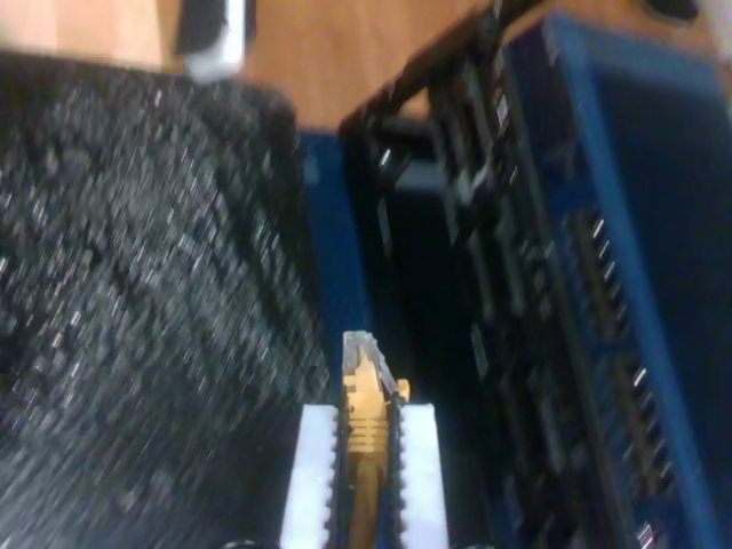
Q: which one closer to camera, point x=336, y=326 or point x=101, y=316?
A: point x=101, y=316
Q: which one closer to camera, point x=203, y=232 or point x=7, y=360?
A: point x=7, y=360
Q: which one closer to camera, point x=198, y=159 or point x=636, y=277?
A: point x=636, y=277
